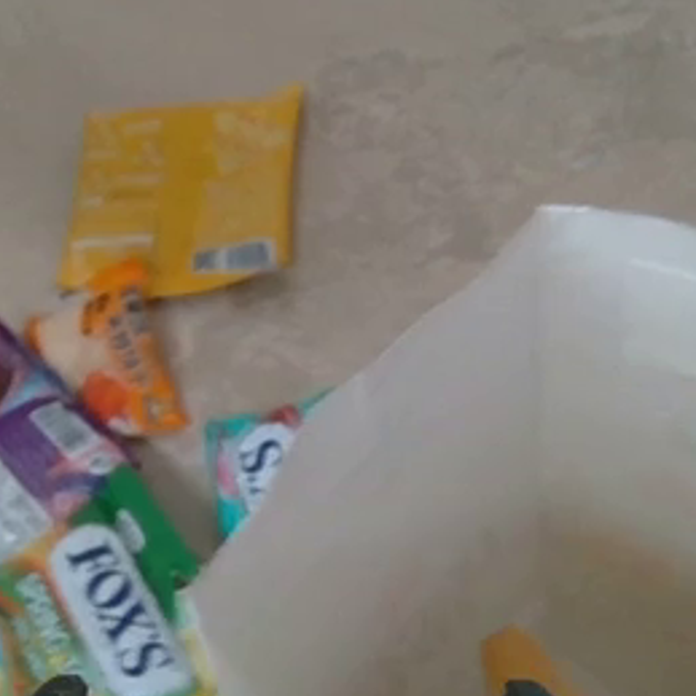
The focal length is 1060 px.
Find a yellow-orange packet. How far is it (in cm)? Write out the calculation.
Pixel: (189, 181)
Edges: (79, 182), (288, 196)
Span in the image = sqrt((288 - 79)^2 + (196 - 182)^2) = 209 px
Real span: about 12.5 cm
Depth = focal length * real span / span in the image = 1060 * 12.5 / 209 = 63.4 cm
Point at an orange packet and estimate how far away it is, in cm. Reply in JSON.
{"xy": [92, 339], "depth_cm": 55.2}
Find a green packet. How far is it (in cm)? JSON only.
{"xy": [87, 603], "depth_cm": 44.1}
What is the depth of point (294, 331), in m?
0.551
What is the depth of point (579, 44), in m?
0.617
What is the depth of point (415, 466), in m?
0.248
